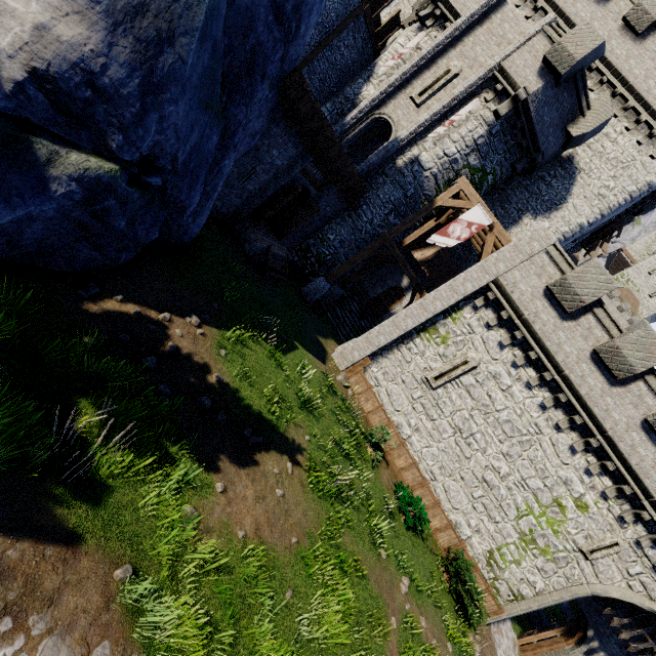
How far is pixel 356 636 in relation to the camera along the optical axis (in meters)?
7.55

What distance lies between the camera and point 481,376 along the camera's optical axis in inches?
579

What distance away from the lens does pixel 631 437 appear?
12.5m

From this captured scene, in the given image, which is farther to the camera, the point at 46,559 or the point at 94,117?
the point at 94,117

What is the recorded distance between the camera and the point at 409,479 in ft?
51.0

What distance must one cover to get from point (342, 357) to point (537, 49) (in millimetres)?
17219

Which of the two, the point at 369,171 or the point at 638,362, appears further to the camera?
the point at 369,171

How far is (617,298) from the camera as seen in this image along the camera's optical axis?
6222 cm

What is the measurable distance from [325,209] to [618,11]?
19114mm

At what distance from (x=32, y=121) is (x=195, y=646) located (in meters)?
8.03

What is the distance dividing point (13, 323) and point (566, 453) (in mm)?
17770

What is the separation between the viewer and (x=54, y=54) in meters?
4.71

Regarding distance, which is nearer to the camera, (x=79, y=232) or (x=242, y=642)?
(x=242, y=642)

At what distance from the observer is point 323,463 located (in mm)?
10445

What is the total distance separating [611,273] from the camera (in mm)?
70125

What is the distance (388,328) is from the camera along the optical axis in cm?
1561

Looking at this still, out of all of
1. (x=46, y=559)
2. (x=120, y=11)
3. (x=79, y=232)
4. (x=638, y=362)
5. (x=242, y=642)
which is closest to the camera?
(x=46, y=559)

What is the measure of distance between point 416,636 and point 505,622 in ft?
38.1

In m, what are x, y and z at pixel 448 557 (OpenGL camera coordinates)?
(5.06, -9.63, -13.79)

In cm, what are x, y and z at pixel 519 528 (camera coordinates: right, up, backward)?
(825, -865, -1416)

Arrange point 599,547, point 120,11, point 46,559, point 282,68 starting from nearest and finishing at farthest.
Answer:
point 46,559
point 120,11
point 282,68
point 599,547

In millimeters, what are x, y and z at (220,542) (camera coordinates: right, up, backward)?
(-2001, -4013, -6129)

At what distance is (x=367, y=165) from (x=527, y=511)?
1841 cm
